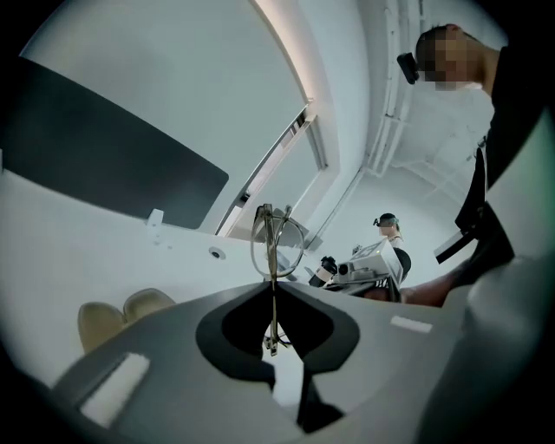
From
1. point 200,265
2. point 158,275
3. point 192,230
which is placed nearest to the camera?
point 158,275

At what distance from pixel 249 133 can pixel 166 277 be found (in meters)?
0.661

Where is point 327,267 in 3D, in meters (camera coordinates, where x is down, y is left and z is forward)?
(0.231, -0.250, 0.587)

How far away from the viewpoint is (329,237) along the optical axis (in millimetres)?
2531

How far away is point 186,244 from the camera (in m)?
0.364

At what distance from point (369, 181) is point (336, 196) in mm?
1173

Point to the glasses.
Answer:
(274, 246)

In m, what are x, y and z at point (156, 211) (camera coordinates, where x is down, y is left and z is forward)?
(-0.024, 0.340, 0.300)

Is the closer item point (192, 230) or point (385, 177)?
point (192, 230)

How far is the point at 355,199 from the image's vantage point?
2.433m

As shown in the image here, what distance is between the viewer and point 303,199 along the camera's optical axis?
1.488 m

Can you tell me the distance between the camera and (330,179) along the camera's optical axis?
1.403m

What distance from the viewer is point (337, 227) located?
8.167 feet

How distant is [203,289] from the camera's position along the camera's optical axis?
26.8cm

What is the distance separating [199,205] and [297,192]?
1072mm

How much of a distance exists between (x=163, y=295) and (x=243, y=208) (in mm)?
794

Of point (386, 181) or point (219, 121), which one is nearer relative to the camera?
point (219, 121)

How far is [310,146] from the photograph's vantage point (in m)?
1.046
